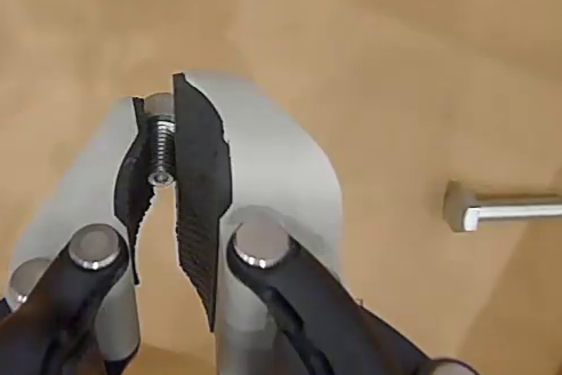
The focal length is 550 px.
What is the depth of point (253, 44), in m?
0.18
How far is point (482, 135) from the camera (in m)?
0.18
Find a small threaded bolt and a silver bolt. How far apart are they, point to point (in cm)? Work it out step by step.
Small threaded bolt: at (159, 141), depth ~ 12.4 cm
Silver bolt: at (507, 210), depth ~ 17.5 cm
Gap across the image ~ 11.3 cm
Depth gap = 17.5 - 12.4 = 5.1 cm
Total distance = sqrt(gap across the image**2 + depth gap**2) = sqrt(11.3**2 + 5.1**2) = 12.4 cm
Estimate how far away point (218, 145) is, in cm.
10.4
